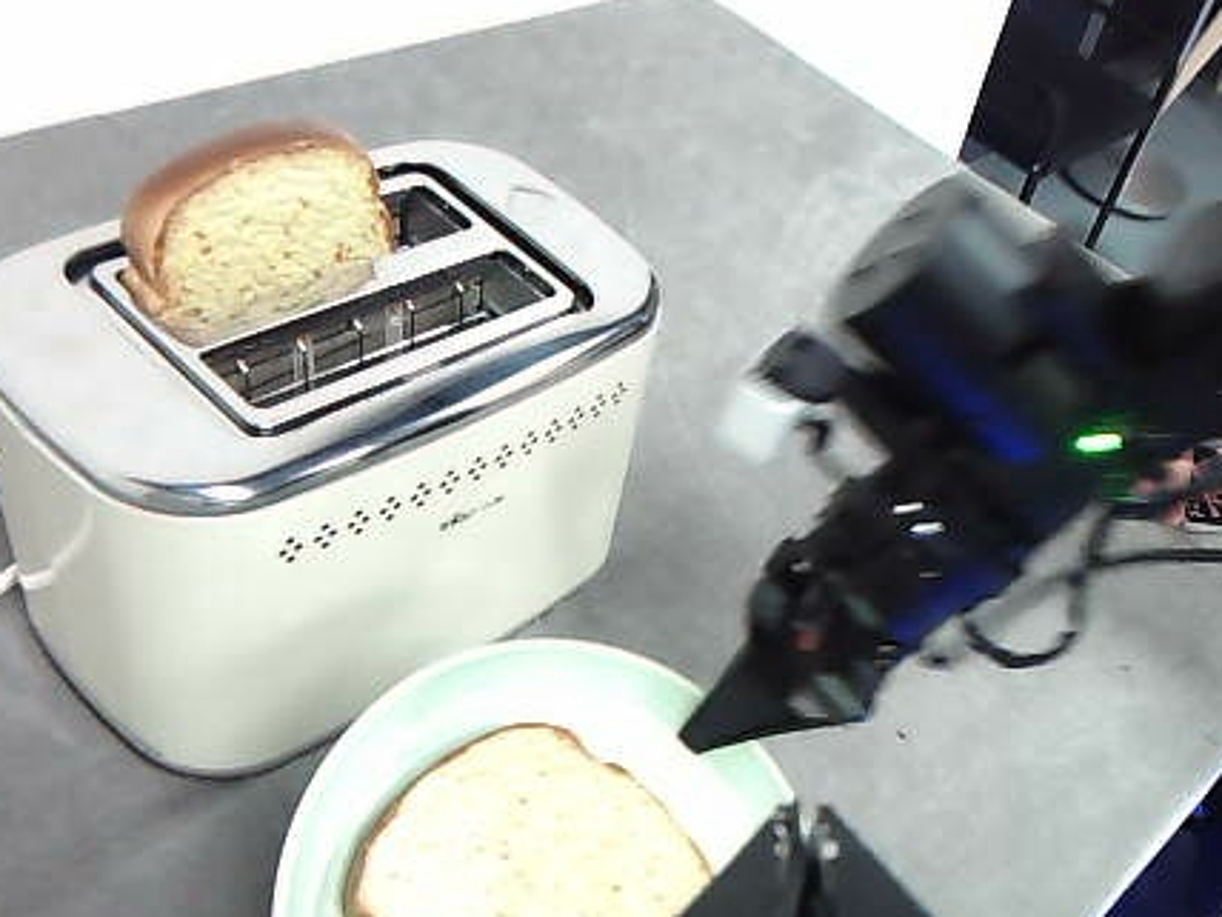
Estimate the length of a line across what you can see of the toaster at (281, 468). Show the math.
Physical size: about 25.3 cm
Endpoints: (13, 541), (645, 371)
Size in pixels = sqrt((645 - 13)^2 + (541 - 371)^2) = 654 px
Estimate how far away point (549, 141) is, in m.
0.945
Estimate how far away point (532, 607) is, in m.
0.618
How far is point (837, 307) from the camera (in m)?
0.406
